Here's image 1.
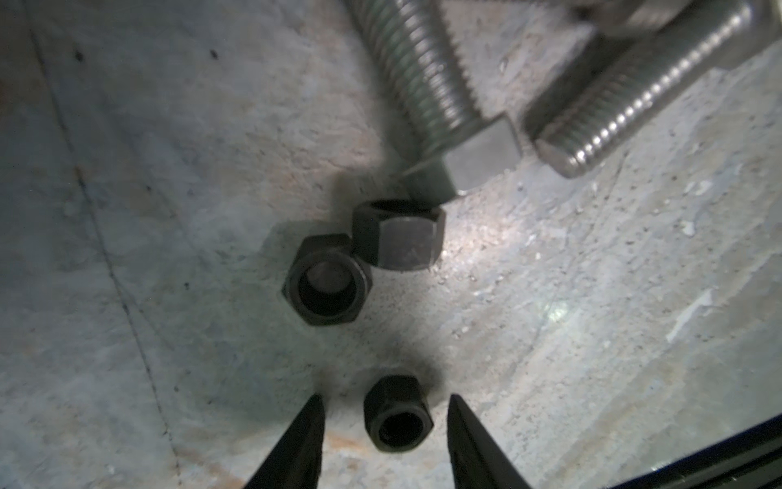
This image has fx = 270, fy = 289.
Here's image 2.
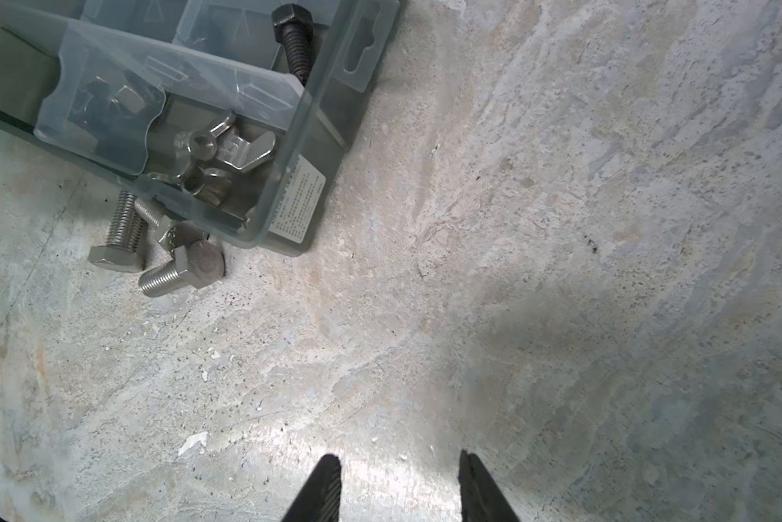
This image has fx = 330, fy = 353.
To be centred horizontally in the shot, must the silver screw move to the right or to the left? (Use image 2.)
right
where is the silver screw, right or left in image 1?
right
